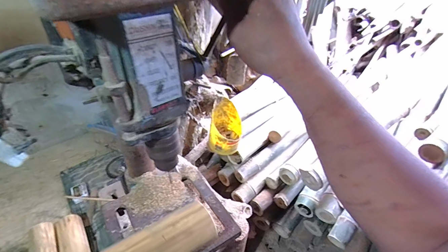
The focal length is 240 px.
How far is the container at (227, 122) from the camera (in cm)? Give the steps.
Opposite edges: (228, 98), (222, 155)
True size ≈ 16.1 cm
Apparent size = √((228 − 222)² + (155 − 98)²) = 57 px
Depth = focal length × true size ÷ apparent size = 240 × 16.1 ÷ 57 = 67.8 cm
